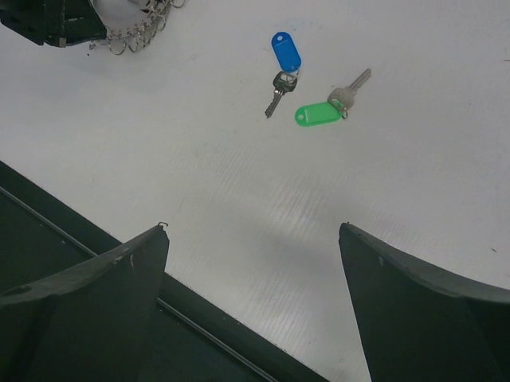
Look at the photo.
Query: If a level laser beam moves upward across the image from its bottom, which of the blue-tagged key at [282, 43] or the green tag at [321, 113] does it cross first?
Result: the green tag
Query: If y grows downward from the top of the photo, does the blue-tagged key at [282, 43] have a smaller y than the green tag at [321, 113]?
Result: yes
